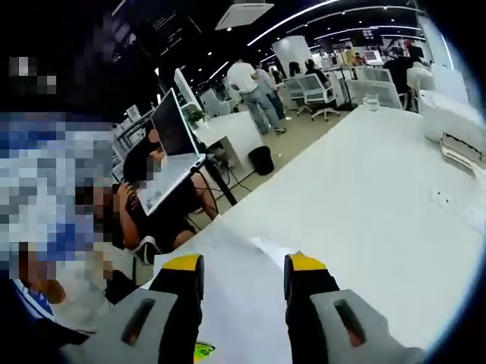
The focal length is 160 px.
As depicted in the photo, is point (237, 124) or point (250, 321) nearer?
point (250, 321)

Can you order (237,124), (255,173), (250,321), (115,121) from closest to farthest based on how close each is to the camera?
(250,321) → (237,124) → (255,173) → (115,121)

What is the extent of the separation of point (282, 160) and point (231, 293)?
198.6cm

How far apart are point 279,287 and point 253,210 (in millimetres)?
219

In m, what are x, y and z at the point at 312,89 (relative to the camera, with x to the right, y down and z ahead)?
(1.215, -1.687, 2.263)

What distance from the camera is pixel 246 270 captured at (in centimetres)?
28.5

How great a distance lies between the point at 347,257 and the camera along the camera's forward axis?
0.21 meters

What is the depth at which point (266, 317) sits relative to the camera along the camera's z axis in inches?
7.47

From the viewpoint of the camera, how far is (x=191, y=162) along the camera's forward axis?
0.48 meters

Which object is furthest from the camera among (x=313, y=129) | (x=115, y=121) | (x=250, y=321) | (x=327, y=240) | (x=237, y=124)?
(x=115, y=121)

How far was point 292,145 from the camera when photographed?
2.28 meters

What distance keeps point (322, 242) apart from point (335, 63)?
3410mm

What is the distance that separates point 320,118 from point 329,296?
331.2cm

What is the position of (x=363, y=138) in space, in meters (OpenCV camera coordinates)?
(0.417, -0.159, 0.426)

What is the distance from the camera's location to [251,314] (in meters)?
0.20

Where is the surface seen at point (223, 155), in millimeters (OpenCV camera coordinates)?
(-266, -382, 2034)

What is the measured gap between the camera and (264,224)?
364mm

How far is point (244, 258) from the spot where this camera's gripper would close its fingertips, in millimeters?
209

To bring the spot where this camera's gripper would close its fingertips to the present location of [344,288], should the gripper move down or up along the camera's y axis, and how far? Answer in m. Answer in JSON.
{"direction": "down", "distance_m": 0.106}

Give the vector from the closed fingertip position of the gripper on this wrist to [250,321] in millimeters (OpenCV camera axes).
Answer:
(0, 173, 67)

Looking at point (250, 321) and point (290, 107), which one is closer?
point (250, 321)

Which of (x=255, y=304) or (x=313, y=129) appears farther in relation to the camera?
(x=313, y=129)

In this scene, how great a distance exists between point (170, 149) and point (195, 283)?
67.1 cm

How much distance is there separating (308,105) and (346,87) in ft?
3.36

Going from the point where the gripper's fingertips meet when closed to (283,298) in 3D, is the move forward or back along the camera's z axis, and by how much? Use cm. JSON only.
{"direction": "forward", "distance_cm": 8.1}

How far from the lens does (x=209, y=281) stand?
0.29 m

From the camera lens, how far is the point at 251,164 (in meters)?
2.06
